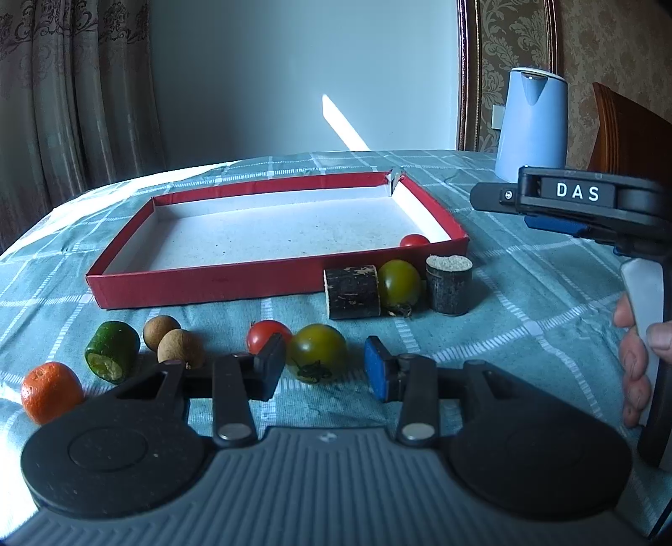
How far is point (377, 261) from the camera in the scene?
8.77 inches

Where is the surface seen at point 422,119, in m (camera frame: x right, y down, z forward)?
(0.354, -0.542, 1.027)

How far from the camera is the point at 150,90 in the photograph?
1.02 metres

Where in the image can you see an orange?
[51, 392]

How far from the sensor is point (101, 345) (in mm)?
147

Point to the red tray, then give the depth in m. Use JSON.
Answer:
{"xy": [201, 286], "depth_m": 0.214}

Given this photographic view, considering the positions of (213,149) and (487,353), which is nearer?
(487,353)

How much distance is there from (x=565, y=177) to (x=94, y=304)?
346 millimetres

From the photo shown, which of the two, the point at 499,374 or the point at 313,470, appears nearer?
the point at 313,470

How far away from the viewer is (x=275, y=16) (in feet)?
2.90

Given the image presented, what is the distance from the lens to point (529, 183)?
0.407 feet

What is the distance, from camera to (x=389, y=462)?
0.167 ft

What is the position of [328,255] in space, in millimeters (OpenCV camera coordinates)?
(1, -7, 216)

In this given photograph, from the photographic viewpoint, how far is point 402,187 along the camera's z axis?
0.38m

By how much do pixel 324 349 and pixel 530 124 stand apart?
548mm

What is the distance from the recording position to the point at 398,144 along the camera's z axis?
3.597 feet

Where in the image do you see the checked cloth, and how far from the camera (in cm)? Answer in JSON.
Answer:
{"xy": [524, 318], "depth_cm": 19.6}

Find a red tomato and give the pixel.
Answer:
(264, 336)

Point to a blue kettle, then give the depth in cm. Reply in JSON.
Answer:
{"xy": [531, 125], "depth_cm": 43.1}

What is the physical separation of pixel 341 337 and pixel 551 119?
1.808ft

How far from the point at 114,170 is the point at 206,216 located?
0.83 meters

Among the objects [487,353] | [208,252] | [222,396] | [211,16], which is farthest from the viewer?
[211,16]
